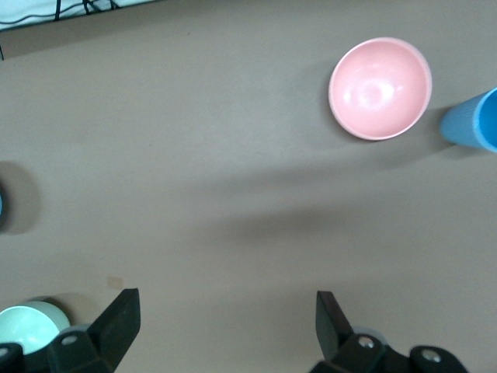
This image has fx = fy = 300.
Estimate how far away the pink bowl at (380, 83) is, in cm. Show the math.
Actual size ≈ 13.5 cm
Opposite edges: (346, 54), (414, 123)
Size in pixels = √((414 - 346)² + (123 - 54)²) = 97 px
Depth = focal length · actual size / size in pixels = 300 · 13.5 / 97 = 41.8 cm
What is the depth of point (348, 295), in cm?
51.0
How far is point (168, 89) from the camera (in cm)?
49.1
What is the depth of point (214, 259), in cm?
52.2
